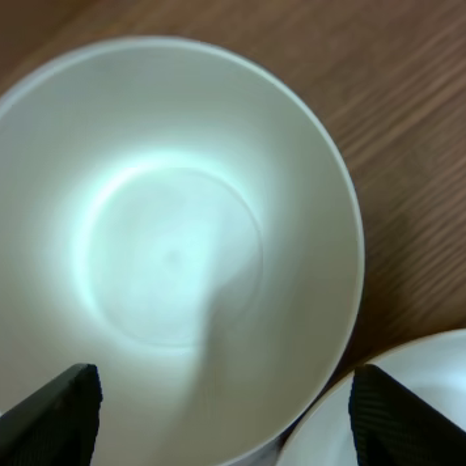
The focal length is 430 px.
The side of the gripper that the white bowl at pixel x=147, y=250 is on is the left.
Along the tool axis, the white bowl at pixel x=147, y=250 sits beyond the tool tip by 0.128 meters.
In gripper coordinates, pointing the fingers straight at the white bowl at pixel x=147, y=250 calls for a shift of 0.038 meters to the left and 0.030 meters down.
